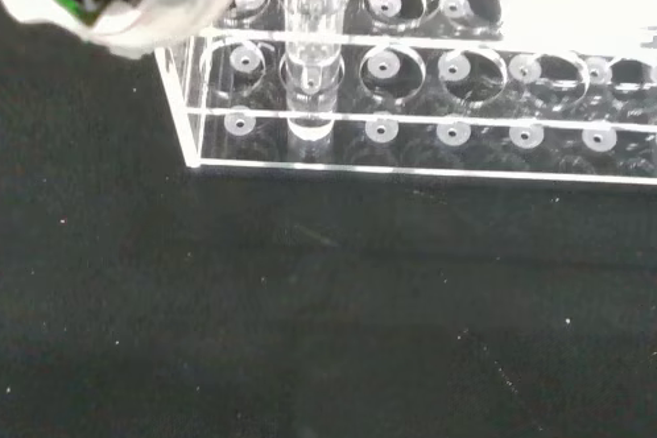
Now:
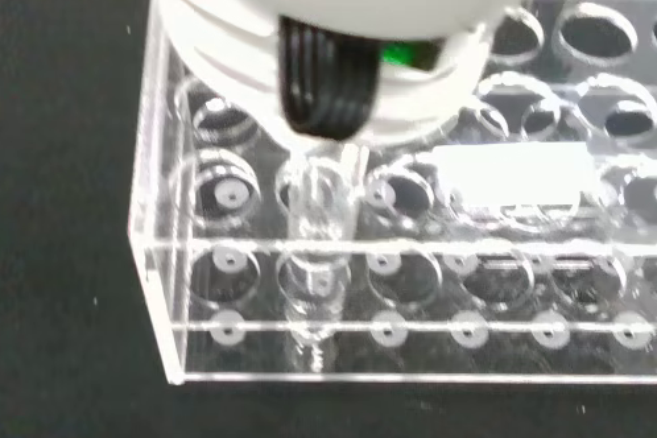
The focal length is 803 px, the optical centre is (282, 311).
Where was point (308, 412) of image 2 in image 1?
[315, 192]
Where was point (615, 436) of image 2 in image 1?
[581, 222]
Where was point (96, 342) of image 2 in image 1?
[137, 126]
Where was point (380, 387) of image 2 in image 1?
[380, 174]
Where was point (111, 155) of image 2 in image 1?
out of view
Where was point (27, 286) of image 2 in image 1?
[77, 76]
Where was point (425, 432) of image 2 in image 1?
[415, 212]
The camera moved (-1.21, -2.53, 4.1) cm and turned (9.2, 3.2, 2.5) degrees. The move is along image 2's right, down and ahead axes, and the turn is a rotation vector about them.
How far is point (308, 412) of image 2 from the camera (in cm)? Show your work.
Match in image 1: (315, 192)
Lens distortion: small
Corrected for the turn = (315, 192) rotated by (-9.2, -3.2, -2.5) degrees = (268, 321)
Parallax in y = 321 - 412 = -91 px
Pixels from centre = 321 - 311 = 10 px
Depth = (focal length * move down - pixels from centre * move ahead) / parallax = (803 * (-2.53) - 10 * 4.1) / (-91) = (-2031.59 - 41) / (-91) = -2072.59 / (-91) = 22.8 cm
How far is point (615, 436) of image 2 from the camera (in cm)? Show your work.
Match in image 1: (581, 222)
Lens distortion: small
Corrected for the turn = (581, 222) rotated by (-9.2, -3.2, -2.5) degrees = (528, 340)
Parallax in y = 340 - 436 = -96 px
Pixels from centre = 340 - 311 = 29 px
Depth = (focal length * move down - pixels from centre * move ahead) / parallax = (803 * (-2.53) - 29 * 4.1) / (-96) = (-2031.59 - 118.9) / (-96) = -2150.49 / (-96) = 22.4 cm
